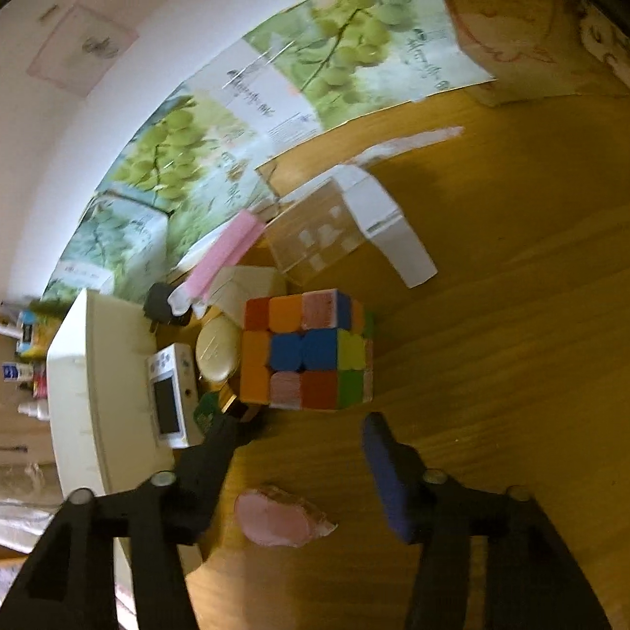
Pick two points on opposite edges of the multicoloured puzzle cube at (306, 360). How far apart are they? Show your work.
Actual span ≈ 5.3 cm
Edge pixels: (306, 292), (306, 409)
Span in the image = 409 − 292 = 117 px
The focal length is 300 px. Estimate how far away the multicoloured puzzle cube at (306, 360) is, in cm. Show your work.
Distance from the camera = focal length × actual span ÷ span in the image = 300 × 5.3 ÷ 117 = 13.6 cm
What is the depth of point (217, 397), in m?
0.194
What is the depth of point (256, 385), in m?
0.146
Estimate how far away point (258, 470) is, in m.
0.212
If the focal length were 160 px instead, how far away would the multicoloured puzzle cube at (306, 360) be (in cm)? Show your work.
Distance from the camera = focal length × actual span ÷ span in the image = 160 × 5.3 ÷ 117 = 7.2 cm
